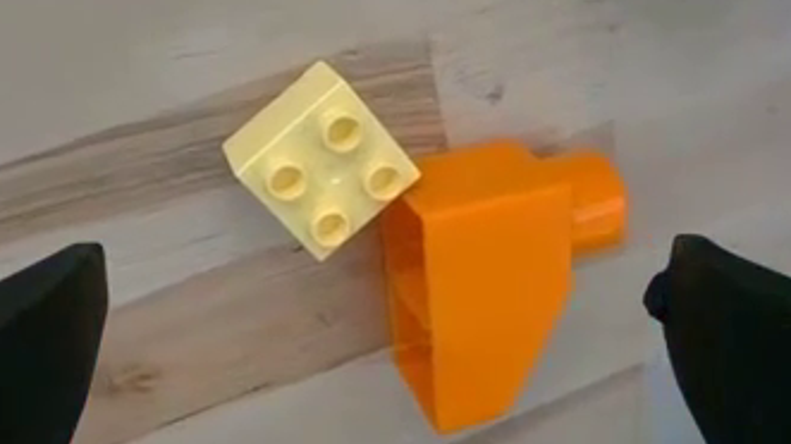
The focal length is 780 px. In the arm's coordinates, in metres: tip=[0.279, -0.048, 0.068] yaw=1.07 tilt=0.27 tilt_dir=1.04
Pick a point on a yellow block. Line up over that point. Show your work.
Yellow block: pixel (316, 158)
Spot straight below the gripper: (281, 127)
Offset right in the image ~ 0.007 m
Offset up in the image ~ -0.007 m
Image right, in the arm's axes = (cos(yaw), sin(yaw)) = (cos(1.07), sin(1.07)) = (0.480, 0.877)
Image up, in the arm's axes = (-sin(yaw), cos(yaw)) = (-0.877, 0.480)
Move = offset right * image right + offset up * image up = 0.007 * (0.480, 0.877) + (-0.007) * (-0.877, 0.480) = (0.009, 0.003) m
Target = tip + move = (0.279, -0.048) + (0.009, 0.003) = (0.288, -0.045) m
Distance to move = sqrt(0.009**2 + 0.003**2) = 0.009 m
Lined up to begin with (within 0.02 m)? 0.009 < 0.02, so yes
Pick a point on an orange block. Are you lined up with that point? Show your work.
Orange block: pixel (481, 273)
Spot straight below the gripper: (281, 127)
Offset right in the image ~ 0.043 m
Offset up in the image ~ -0.035 m
Image right, in the arm's axes = (cos(yaw), sin(yaw)) = (cos(1.07), sin(1.07)) = (0.480, 0.877)
Image up, in the arm's axes = (-sin(yaw), cos(yaw)) = (-0.877, 0.480)
Move = offset right * image right + offset up * image up = 0.043 * (0.480, 0.877) + (-0.035) * (-0.877, 0.480) = (0.051, 0.021) m
Target = tip + move = (0.279, -0.048) + (0.051, 0.021) = (0.330, -0.027) m
Distance to move = sqrt(0.051**2 + 0.021**2) = 0.055 m
Lined up (within 0.02 m)? 0.055 >= 0.02, so no
